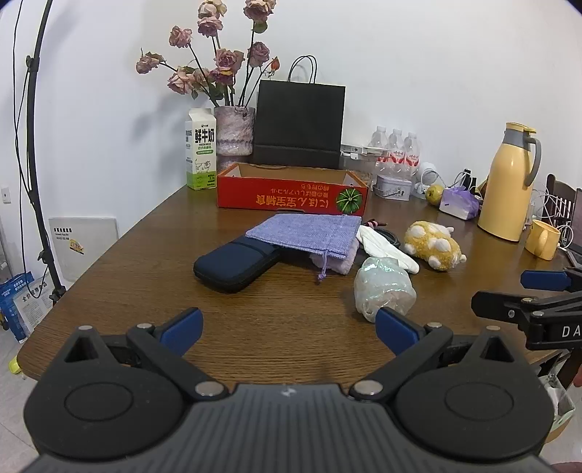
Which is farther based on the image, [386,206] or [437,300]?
[386,206]

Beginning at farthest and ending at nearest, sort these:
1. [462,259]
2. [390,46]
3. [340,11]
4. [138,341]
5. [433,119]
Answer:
[433,119] > [390,46] > [340,11] > [462,259] > [138,341]

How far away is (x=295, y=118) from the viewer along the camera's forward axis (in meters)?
0.72

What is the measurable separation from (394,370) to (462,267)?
420 millimetres

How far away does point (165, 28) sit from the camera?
0.64m

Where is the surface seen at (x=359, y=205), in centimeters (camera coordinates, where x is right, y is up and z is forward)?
(15.1, 8.1, 57.1)

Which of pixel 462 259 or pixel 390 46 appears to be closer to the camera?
pixel 462 259

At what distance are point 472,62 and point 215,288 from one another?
1.19 metres

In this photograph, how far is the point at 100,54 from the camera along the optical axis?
2.095ft

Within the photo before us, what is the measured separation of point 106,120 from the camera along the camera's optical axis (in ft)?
2.48

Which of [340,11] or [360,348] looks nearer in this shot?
[360,348]

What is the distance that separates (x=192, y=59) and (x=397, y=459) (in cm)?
99.0

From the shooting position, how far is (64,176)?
814 millimetres

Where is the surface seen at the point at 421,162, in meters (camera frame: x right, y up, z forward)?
(0.483, 0.294, 0.884)

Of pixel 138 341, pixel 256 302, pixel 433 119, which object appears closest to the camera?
pixel 138 341

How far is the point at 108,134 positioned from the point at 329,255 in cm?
93.9

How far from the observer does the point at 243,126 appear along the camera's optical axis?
0.71 meters

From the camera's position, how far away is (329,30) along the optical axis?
68.7cm

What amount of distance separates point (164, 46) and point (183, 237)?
747 mm

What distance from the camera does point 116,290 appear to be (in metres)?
0.27

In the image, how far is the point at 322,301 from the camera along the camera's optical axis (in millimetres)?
295

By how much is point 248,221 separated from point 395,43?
0.82 m

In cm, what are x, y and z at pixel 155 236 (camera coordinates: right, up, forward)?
(-22.7, 1.0, 42.1)
